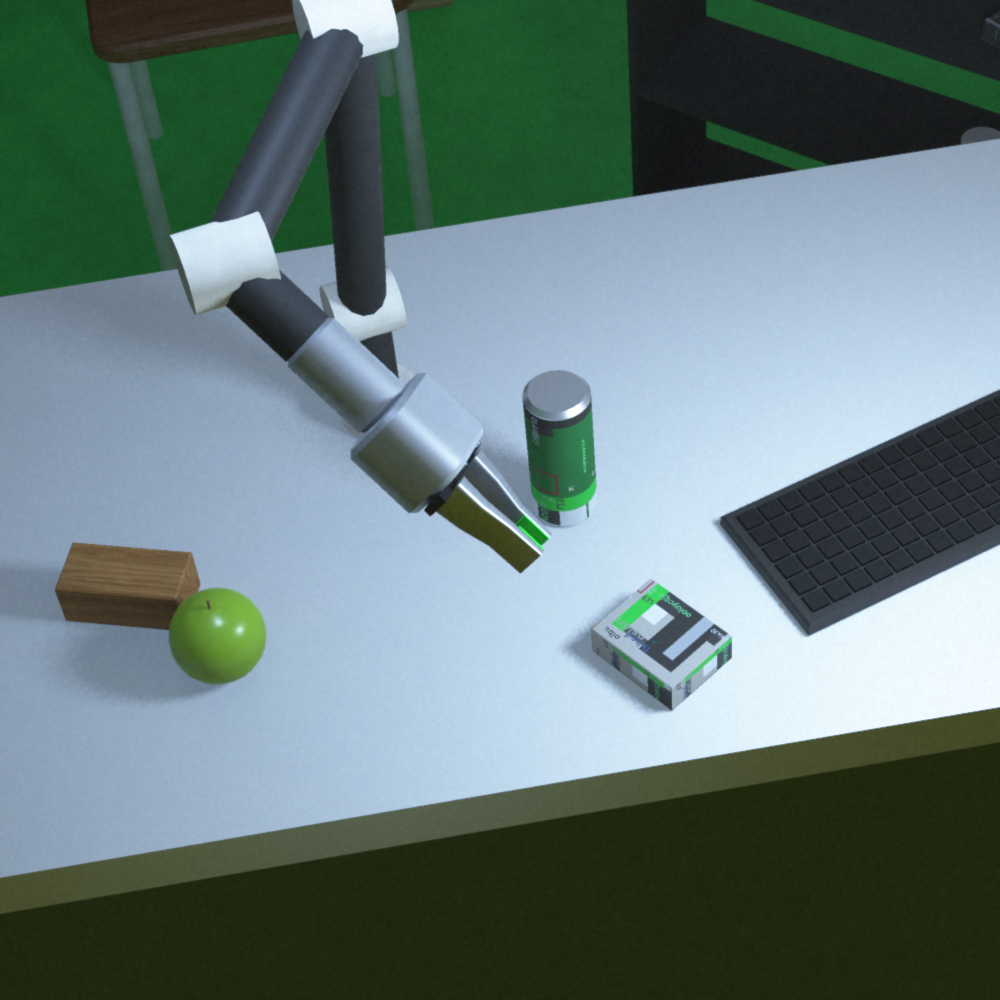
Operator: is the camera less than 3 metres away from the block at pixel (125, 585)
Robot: Yes.
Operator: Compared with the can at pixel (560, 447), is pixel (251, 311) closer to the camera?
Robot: Yes.
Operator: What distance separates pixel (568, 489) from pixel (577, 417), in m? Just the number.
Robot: 0.08
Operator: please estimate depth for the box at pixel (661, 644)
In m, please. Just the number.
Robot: 1.63
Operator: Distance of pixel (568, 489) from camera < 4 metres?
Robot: Yes.
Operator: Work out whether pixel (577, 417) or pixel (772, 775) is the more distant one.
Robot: pixel (577, 417)
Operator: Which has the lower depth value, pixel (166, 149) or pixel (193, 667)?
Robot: pixel (193, 667)
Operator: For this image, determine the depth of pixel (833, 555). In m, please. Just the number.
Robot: 1.69
